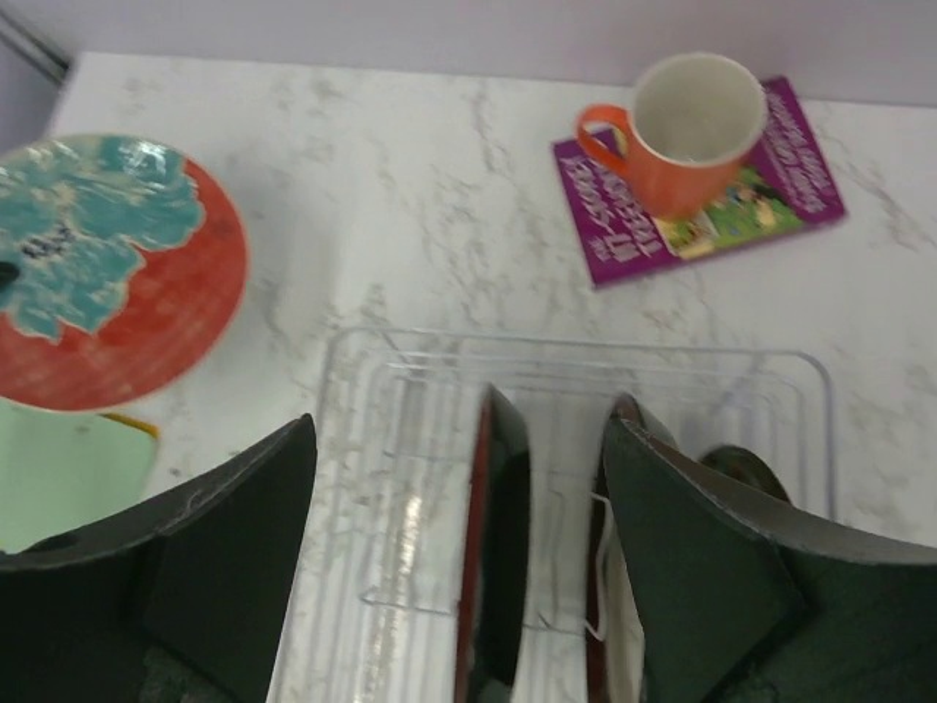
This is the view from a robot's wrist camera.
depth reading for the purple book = 440 mm.
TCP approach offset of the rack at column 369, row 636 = 39 mm.
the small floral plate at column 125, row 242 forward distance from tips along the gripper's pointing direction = 267 mm.
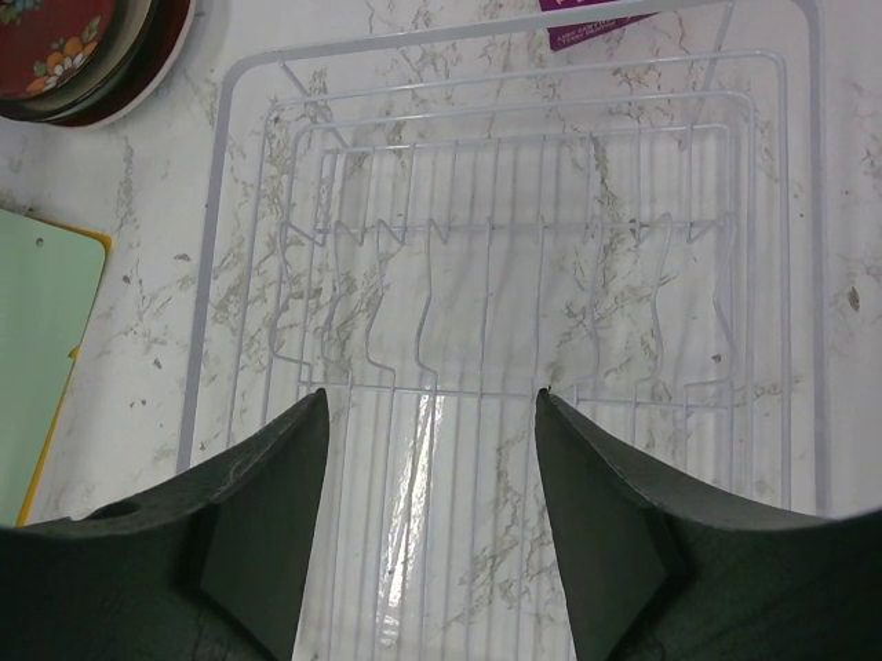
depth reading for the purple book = 371 mm.
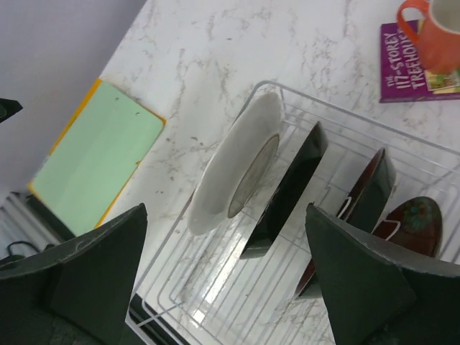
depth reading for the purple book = 428 mm.
